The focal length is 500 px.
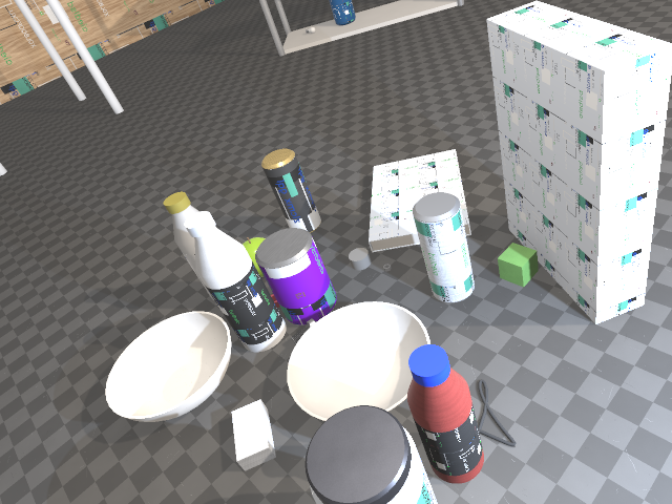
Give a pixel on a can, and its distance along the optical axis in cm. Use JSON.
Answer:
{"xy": [291, 189], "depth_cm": 76.2}

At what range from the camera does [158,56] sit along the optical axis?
2140 millimetres

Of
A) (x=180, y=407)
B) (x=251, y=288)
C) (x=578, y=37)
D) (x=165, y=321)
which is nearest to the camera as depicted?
(x=578, y=37)

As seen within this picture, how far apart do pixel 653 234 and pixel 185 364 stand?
61.1cm

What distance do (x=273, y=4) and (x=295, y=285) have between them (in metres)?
2.054

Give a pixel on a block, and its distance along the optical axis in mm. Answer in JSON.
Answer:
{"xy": [252, 435], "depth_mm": 530}

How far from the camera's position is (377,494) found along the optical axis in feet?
1.036

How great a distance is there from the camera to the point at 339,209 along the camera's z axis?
0.846 meters

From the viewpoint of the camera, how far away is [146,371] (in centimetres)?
65.8

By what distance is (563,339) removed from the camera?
0.524m

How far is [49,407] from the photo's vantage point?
68.8 cm

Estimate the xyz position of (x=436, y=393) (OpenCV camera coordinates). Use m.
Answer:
(0.076, 0.107, 0.378)

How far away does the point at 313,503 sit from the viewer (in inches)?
18.70

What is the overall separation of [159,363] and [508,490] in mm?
452

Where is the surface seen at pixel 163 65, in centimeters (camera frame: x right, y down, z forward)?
(-66.4, -71.9, 198.6)

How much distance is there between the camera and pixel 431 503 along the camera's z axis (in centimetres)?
37.1

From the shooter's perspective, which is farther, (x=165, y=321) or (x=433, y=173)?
(x=433, y=173)

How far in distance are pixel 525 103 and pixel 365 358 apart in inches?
12.82

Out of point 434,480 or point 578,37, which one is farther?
point 434,480
